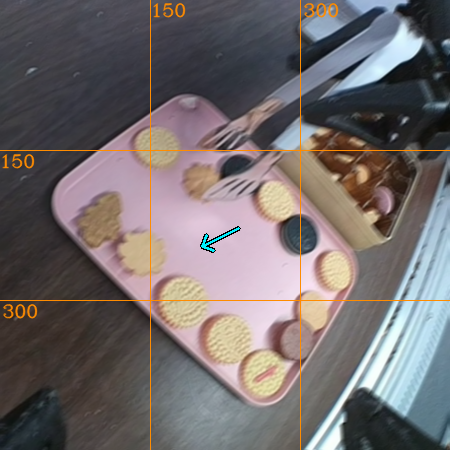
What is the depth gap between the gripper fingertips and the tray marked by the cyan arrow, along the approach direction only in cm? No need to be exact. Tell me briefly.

Roughly 25 cm.

